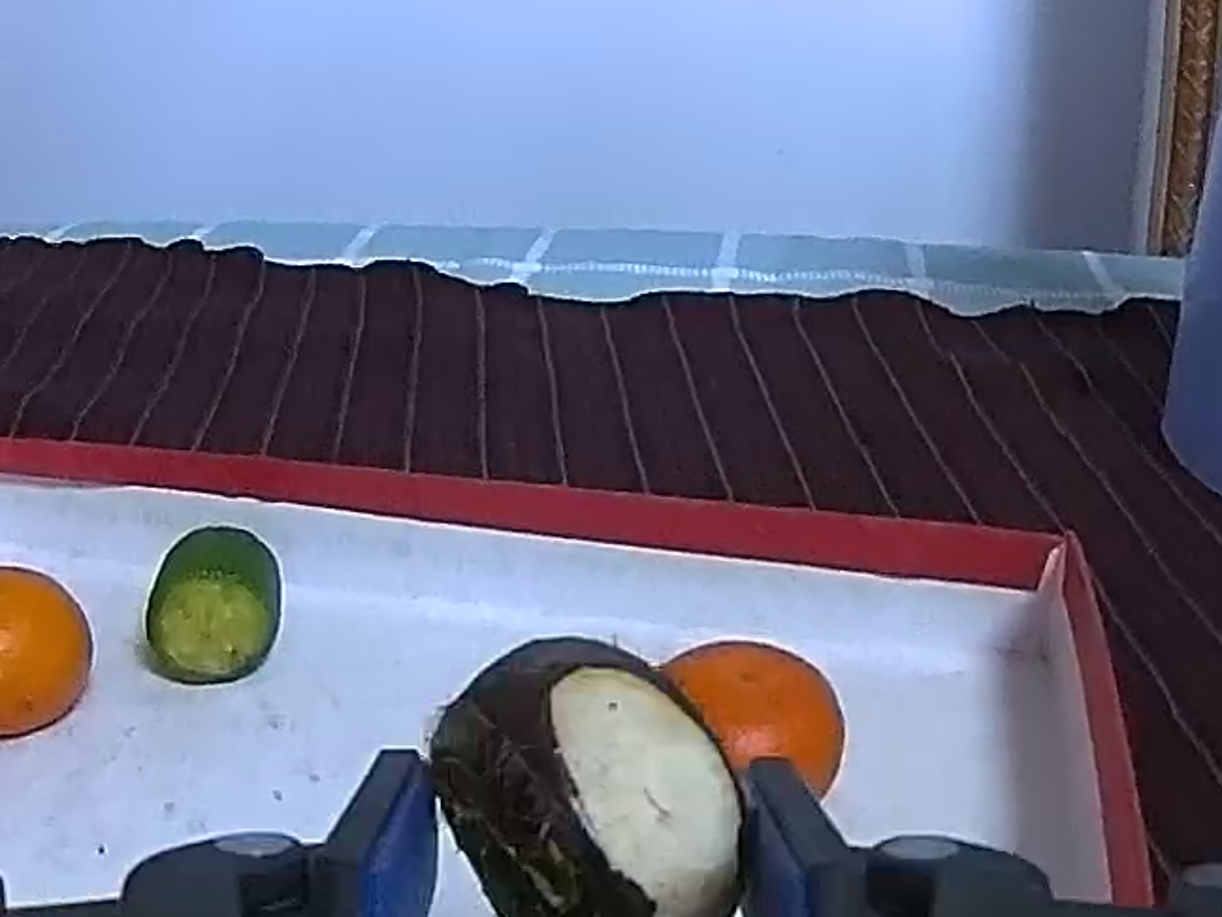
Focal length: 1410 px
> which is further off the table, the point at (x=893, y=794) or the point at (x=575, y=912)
the point at (x=575, y=912)
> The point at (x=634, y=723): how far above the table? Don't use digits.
eleven centimetres
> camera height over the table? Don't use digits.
nineteen centimetres
